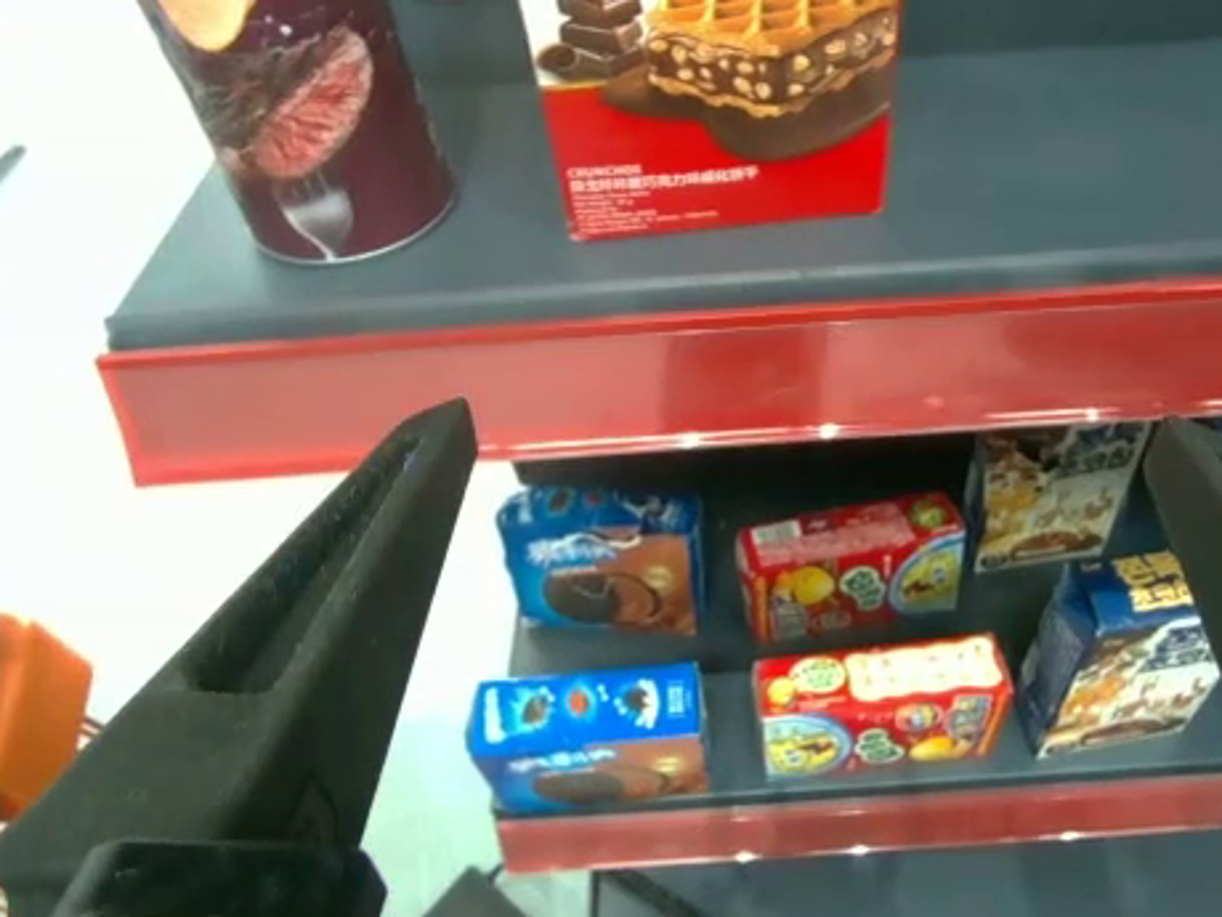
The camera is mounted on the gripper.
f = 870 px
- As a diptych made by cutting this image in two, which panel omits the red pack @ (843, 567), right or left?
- left
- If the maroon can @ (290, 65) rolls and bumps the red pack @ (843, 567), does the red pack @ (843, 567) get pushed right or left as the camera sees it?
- right
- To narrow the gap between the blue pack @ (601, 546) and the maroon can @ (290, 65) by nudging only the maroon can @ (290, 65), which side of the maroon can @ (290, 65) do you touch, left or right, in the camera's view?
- left
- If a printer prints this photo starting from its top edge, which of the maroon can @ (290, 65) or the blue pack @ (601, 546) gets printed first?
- the maroon can
